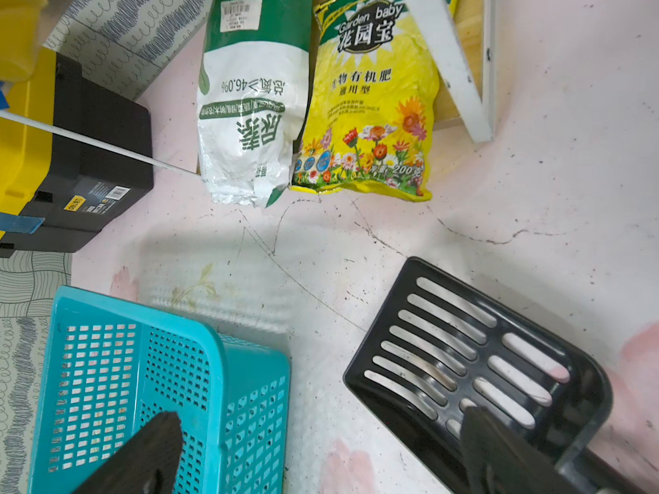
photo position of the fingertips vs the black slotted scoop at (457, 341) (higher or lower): Lower.
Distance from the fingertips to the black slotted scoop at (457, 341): 140 mm.
